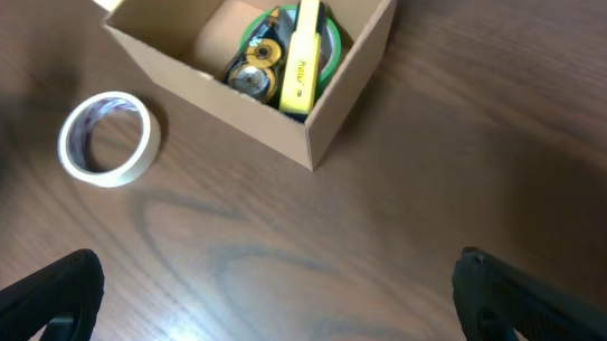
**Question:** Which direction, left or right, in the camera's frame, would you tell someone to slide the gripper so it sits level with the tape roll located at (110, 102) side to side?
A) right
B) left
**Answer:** B

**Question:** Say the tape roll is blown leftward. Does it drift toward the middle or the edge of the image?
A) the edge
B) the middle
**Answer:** A

